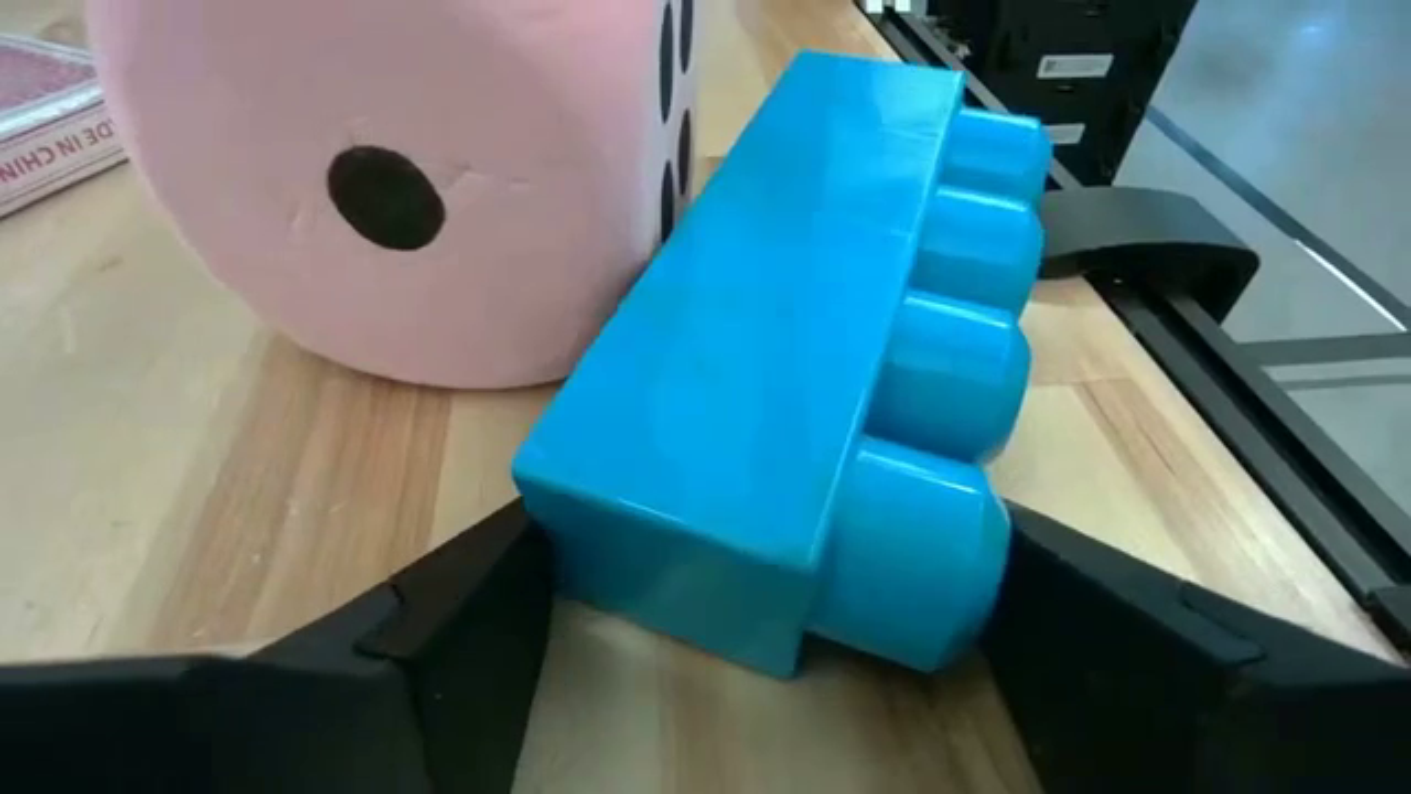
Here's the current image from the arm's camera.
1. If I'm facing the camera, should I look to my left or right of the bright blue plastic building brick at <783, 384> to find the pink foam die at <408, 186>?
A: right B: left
A
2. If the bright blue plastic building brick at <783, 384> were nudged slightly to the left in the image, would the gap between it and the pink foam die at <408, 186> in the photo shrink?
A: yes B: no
A
